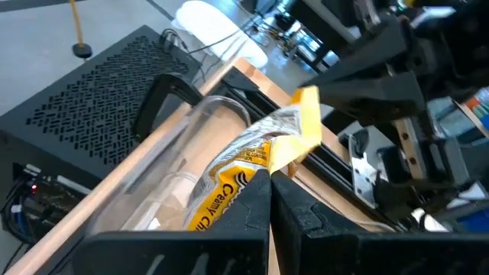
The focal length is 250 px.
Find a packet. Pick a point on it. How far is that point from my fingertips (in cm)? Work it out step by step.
Where the fingertips would meet: pixel (269, 182), depth ≈ 11.0 cm
Packet: pixel (272, 146), depth ≈ 11.8 cm
Forward = object depth - fingertip depth = 11.8 - 11.0 = 0.8 cm
Right of the fingertips ≈ 0.2 cm
Down from the fingertips ≈ -1.6 cm
Distance = √(forward² + right² + down²) = √(0.8² + 0.2² + (-1.6)²) = 1.8 cm
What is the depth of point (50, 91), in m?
0.529
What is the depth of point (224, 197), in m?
0.111
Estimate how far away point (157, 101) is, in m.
0.333
